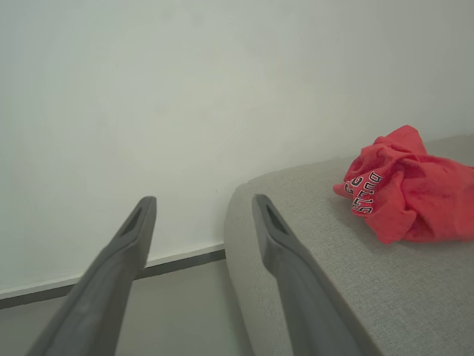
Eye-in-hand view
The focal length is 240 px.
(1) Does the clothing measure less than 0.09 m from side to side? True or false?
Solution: false
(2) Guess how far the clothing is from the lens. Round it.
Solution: roughly 0.25 m
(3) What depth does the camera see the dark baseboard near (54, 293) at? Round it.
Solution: roughly 0.70 m
